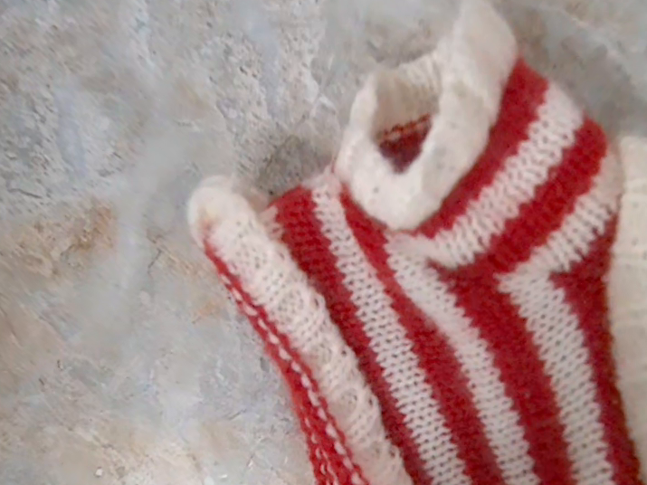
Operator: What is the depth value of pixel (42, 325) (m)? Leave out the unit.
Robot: 0.158
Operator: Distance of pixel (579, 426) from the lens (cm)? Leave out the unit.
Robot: 11.1
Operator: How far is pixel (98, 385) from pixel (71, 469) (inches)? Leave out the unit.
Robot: 0.8
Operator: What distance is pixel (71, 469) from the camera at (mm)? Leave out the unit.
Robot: 152
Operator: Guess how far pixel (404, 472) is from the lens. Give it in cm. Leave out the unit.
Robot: 12.4
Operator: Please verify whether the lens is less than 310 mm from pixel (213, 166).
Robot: Yes.
